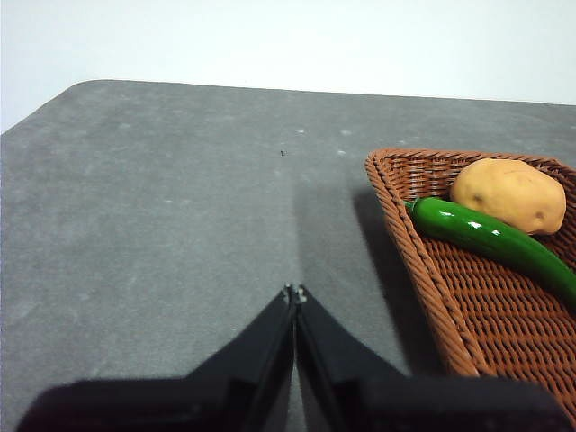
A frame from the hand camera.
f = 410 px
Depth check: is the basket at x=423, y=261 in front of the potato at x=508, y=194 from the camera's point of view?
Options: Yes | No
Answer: Yes
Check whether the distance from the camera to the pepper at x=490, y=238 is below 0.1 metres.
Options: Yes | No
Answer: No
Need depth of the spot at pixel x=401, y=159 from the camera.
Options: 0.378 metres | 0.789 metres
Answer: 0.378 metres
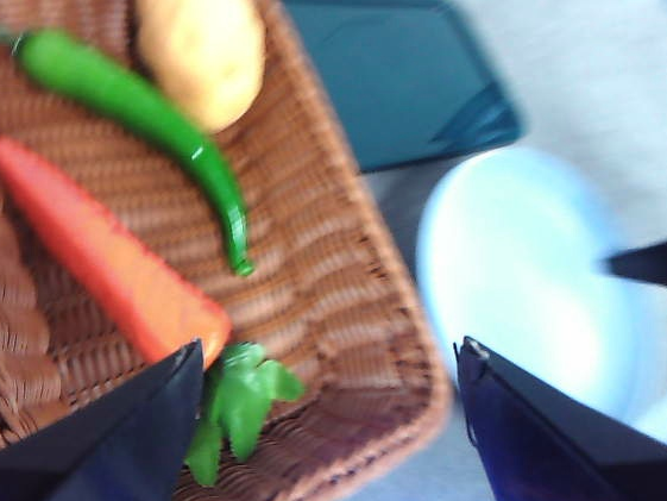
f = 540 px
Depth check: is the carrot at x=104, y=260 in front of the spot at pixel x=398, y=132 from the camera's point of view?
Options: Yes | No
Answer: Yes
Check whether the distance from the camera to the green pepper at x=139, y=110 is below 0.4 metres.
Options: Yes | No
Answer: Yes
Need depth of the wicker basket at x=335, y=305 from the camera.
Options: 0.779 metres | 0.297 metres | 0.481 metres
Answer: 0.297 metres
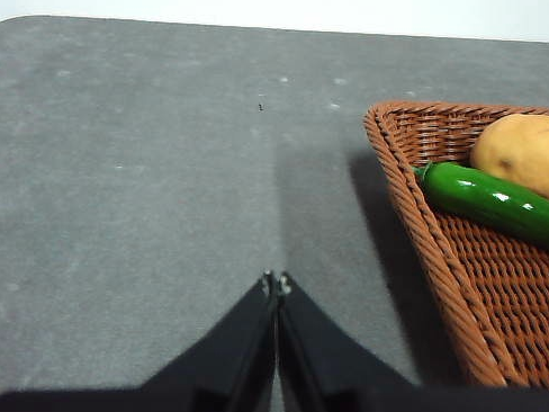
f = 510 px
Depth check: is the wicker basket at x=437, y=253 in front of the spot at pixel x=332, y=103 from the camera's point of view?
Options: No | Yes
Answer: Yes
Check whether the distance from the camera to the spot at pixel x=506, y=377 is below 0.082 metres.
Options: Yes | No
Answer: No
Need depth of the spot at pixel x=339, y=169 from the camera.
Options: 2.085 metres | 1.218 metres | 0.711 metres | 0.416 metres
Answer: 0.416 metres
